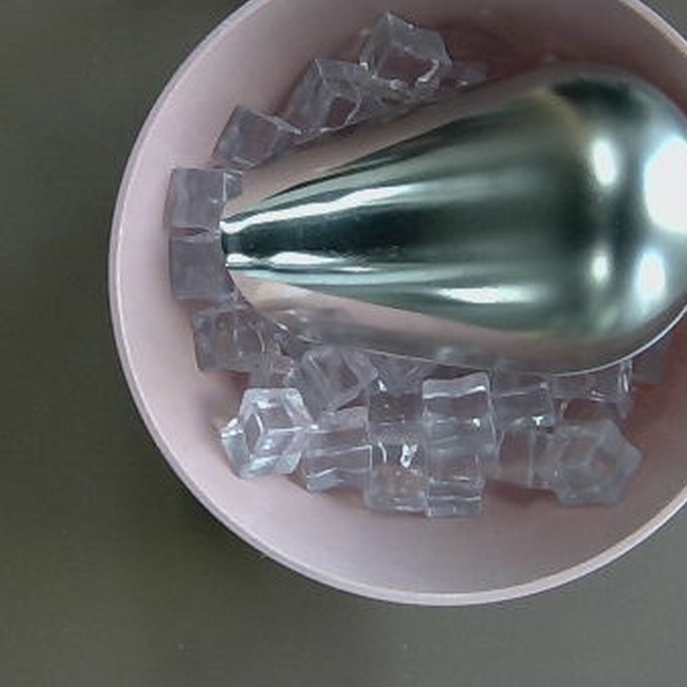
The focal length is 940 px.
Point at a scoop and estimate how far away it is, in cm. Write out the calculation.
Position in the image: (531, 236)
Opposite edges: (582, 69), (667, 330)
Apparent size = √((667 - 582)² + (330 - 69)²) = 274 px
Actual size ≈ 8.0 cm
Depth = focal length · actual size / apparent size = 940 · 8.0 / 274 = 27.4 cm
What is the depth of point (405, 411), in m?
0.318
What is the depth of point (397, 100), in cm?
32.0
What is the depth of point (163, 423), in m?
0.286
